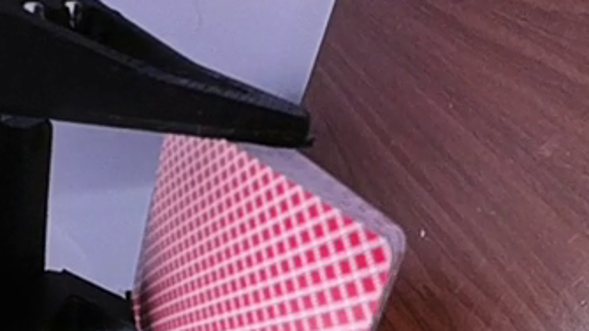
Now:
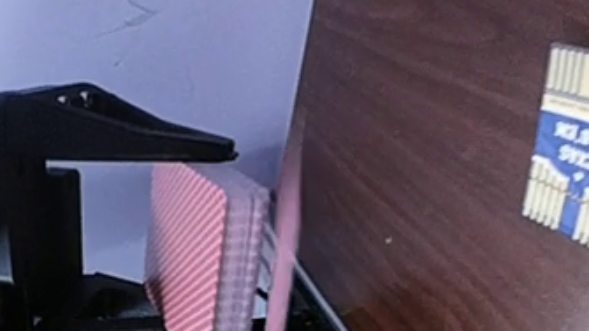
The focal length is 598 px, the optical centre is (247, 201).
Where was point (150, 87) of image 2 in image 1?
[151, 15]
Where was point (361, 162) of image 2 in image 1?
[397, 134]
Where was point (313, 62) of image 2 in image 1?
[348, 8]
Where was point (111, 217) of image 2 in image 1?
[90, 160]
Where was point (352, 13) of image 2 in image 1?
out of view
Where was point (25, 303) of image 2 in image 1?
out of view
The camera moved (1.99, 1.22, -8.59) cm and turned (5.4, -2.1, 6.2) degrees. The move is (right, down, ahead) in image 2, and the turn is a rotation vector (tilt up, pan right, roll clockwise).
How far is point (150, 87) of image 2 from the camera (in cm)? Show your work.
Match in image 1: (151, 15)
Lens distortion: too large to triangulate
Depth by eye ≈ 60.9 cm
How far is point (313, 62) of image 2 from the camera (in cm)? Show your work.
Match in image 1: (348, 8)
Lens distortion: too large to triangulate
Depth by eye ≈ 55.6 cm
